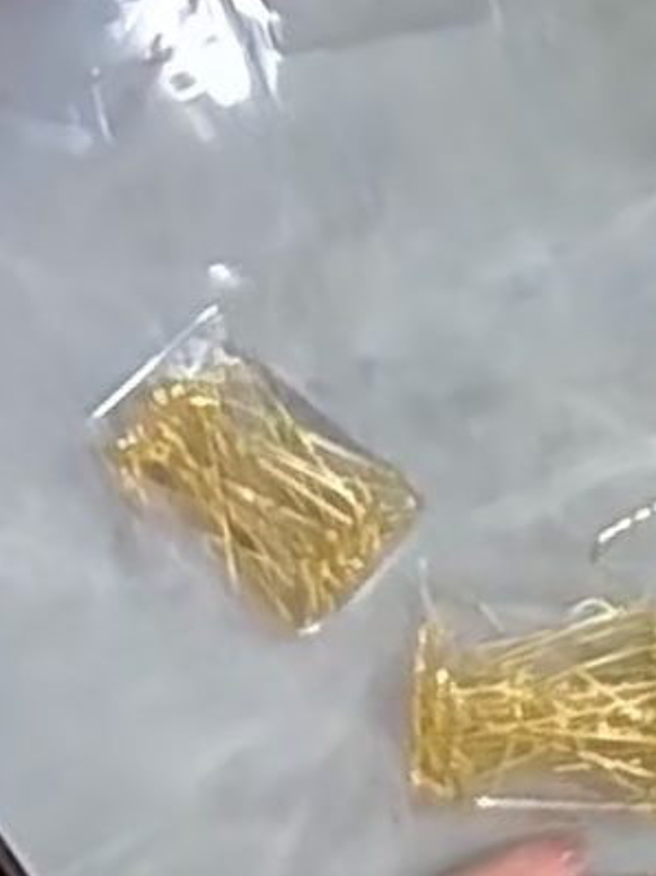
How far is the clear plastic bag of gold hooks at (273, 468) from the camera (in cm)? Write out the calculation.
Endpoints: (135, 369), (370, 580)
Physical size: about 7.8 cm
Size in the image = sqrt((370 - 135)^2 + (580 - 369)^2) = 316 px
Focal length: about 1610 px
Depth = focal length * physical size / size in the image = 1610 * 7.8 / 316 = 39.7 cm
